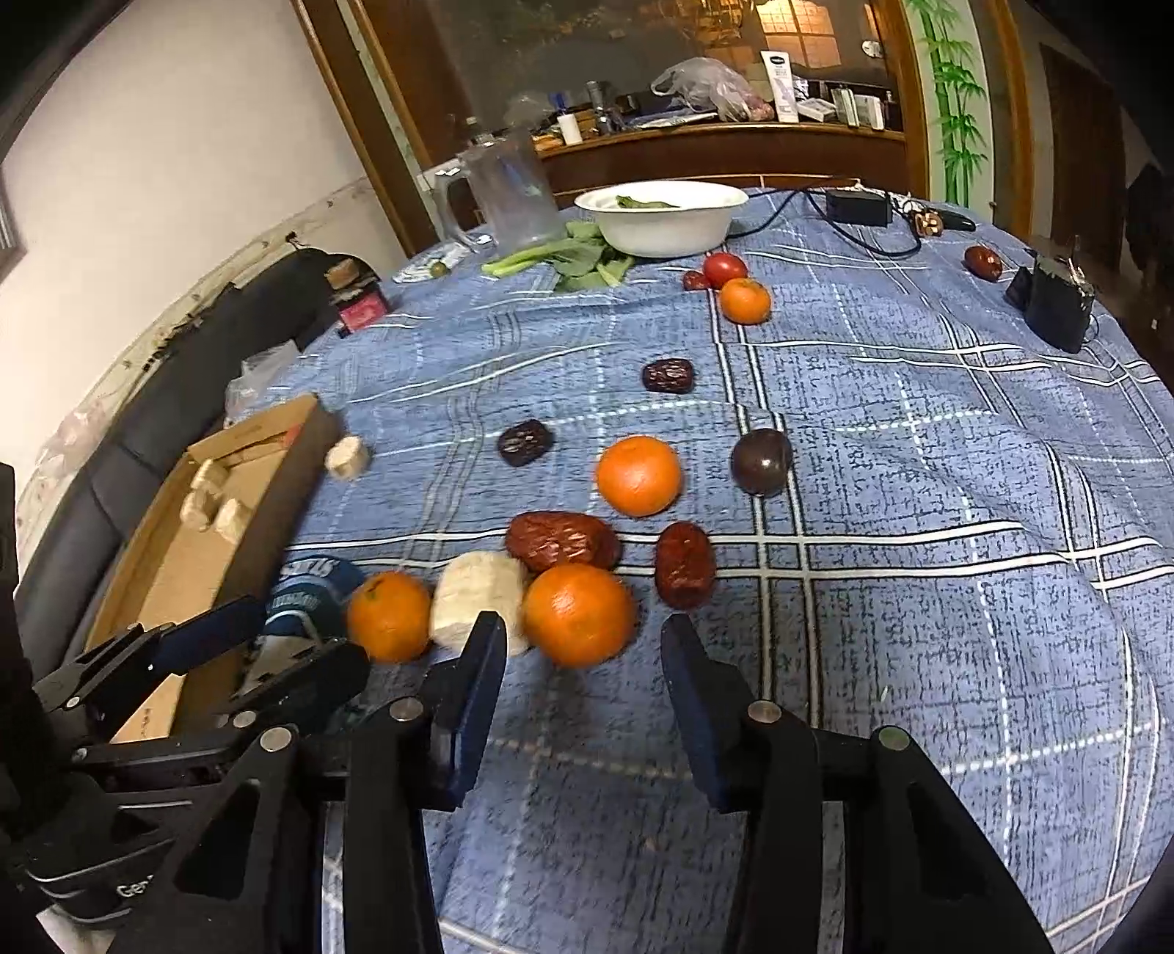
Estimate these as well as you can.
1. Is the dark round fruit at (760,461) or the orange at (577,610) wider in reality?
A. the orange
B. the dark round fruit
A
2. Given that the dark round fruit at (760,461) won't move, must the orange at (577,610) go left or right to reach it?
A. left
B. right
B
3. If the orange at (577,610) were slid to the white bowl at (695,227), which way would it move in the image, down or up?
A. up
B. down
A
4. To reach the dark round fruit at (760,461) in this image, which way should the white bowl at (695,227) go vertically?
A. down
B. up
A
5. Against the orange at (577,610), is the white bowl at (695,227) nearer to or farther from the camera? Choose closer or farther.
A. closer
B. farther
B
